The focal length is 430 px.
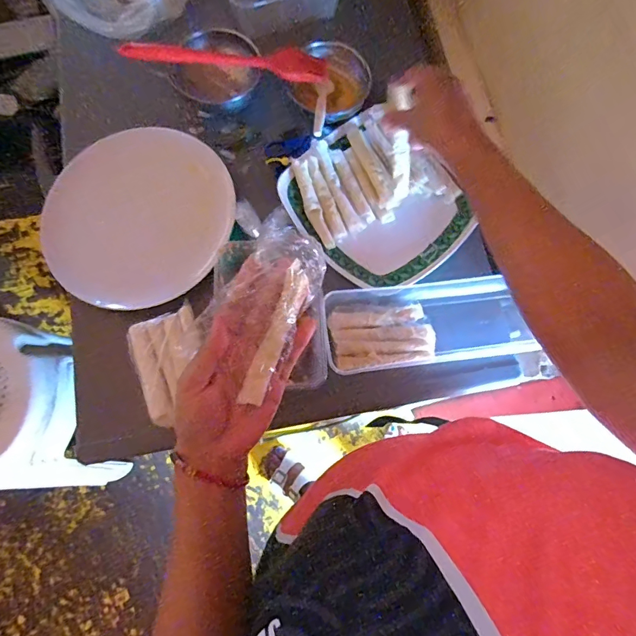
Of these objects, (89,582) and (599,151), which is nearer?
(599,151)

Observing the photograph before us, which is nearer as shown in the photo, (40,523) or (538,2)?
(538,2)

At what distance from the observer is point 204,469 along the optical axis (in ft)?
1.063

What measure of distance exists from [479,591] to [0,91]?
83.20 inches

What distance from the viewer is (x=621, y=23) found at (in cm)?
43.0

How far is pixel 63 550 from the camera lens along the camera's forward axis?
1.181m

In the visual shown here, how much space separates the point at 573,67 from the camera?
0.503 m

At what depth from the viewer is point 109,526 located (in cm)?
120.3

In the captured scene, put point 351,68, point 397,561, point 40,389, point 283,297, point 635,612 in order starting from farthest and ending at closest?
point 40,389, point 351,68, point 283,297, point 397,561, point 635,612

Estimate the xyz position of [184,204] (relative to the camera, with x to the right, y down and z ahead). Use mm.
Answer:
(-169, -144, 544)

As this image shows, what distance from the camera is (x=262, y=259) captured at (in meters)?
0.336

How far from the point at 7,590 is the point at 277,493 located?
0.749 m

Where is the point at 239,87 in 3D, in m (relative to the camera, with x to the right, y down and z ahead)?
(-0.109, -0.321, 0.598)

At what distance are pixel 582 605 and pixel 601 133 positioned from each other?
1.655ft

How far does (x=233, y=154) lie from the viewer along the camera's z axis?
0.581 metres

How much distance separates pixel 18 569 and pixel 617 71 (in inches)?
63.81

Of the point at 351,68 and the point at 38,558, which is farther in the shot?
the point at 38,558

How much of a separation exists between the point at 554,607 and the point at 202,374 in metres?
0.247

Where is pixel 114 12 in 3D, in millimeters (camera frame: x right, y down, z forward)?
(-279, -419, 590)

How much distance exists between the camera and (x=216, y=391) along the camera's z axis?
1.075 feet

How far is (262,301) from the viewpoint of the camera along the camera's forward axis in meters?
0.337

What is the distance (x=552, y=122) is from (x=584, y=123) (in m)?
0.053

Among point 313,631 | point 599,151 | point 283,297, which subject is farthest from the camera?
point 599,151
